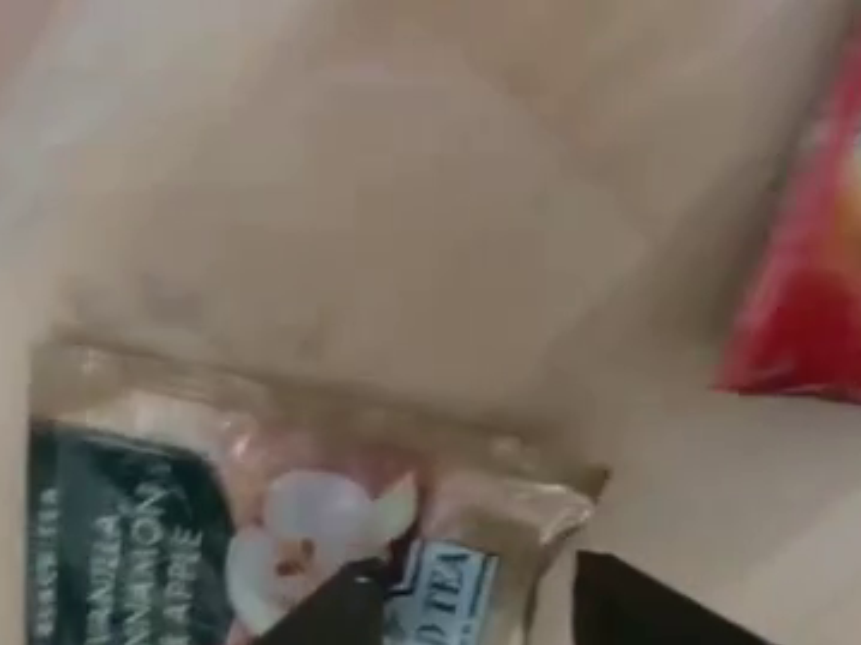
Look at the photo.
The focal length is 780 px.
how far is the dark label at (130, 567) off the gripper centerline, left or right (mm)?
51 left
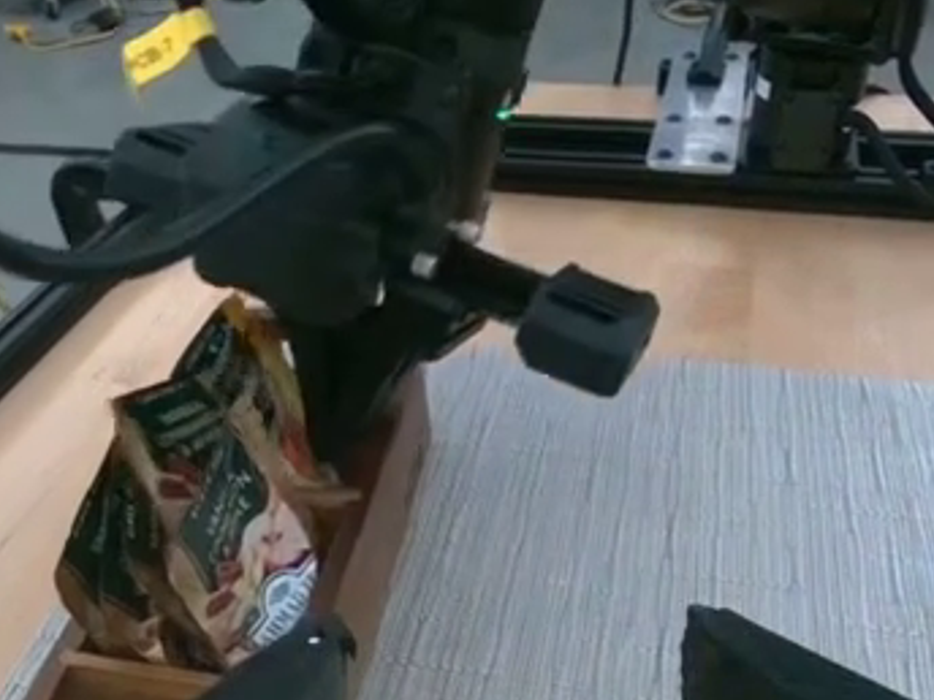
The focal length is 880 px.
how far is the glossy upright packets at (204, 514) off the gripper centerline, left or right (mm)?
71 left
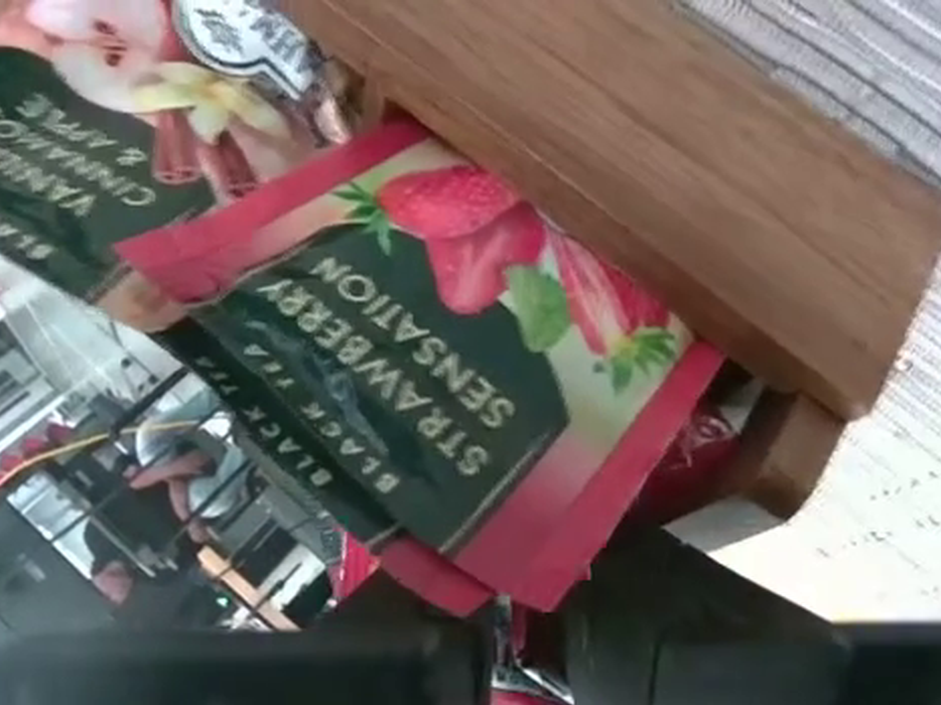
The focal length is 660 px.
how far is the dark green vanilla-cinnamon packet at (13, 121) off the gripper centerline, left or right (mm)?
69 left
